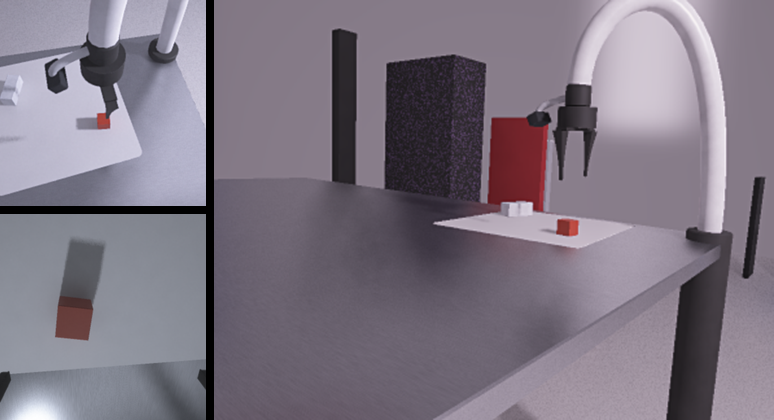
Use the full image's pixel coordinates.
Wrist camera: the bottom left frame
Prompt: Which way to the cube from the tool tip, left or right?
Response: Left.

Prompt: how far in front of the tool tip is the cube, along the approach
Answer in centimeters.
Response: Approximately 8.4 centimeters.

